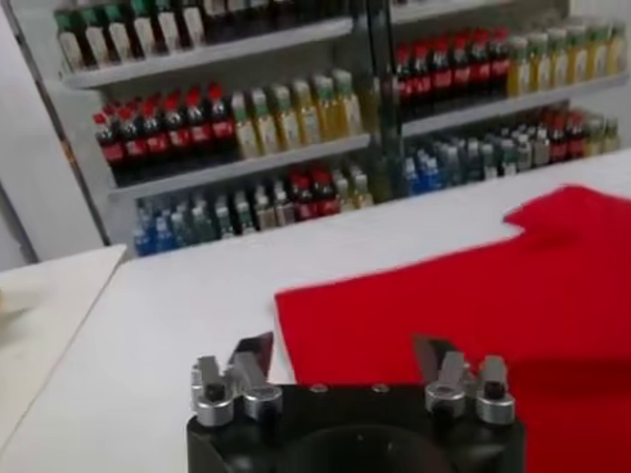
In terms of depth, which comes first from the camera: the spot at x=222, y=276 or the spot at x=440, y=289? spot at x=440, y=289
What's the 3D distance the spot at x=177, y=154 to the spot at x=440, y=289 in m? Number only. 1.14
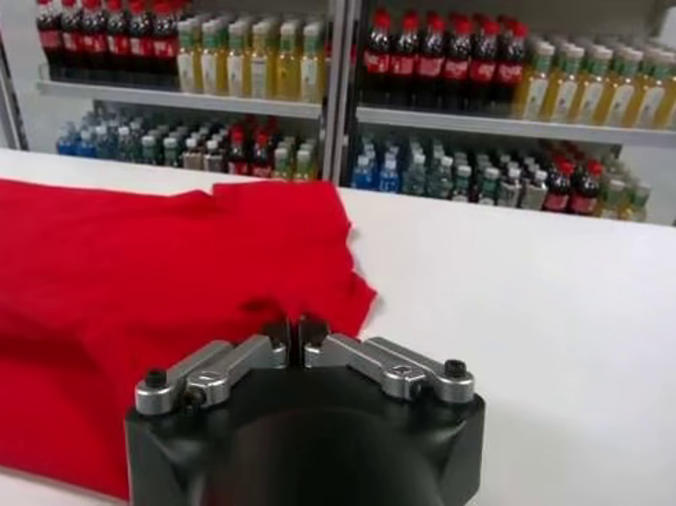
In terms of depth, which comes first from the camera: the spot at x=541, y=314 or the spot at x=609, y=65? spot at x=541, y=314
What's the 3D distance the spot at x=638, y=81 to the spot at x=500, y=396 in m? Number only. 1.26
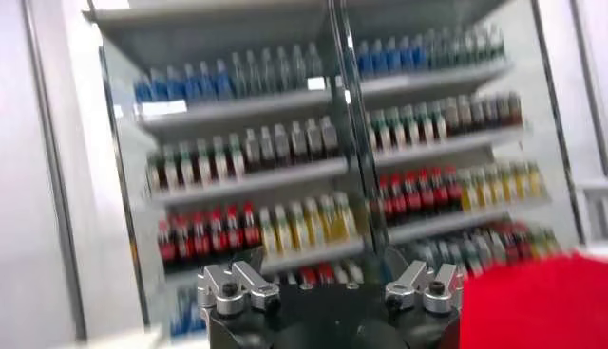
In terms of depth, which comes first from the camera: the spot at x=579, y=153 or the spot at x=9, y=106? spot at x=9, y=106
What's the 3D distance the spot at x=42, y=105 to the spot at x=593, y=106 in m? Number only. 3.31
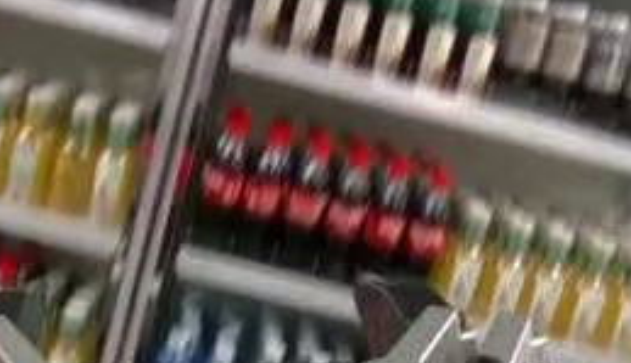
In terms of depth, which comes first from the camera: the spot at x=322, y=1 or the spot at x=588, y=186? spot at x=322, y=1
What's the 3D distance the spot at x=588, y=186 to the spot at x=627, y=264 in m? Number only. 0.22
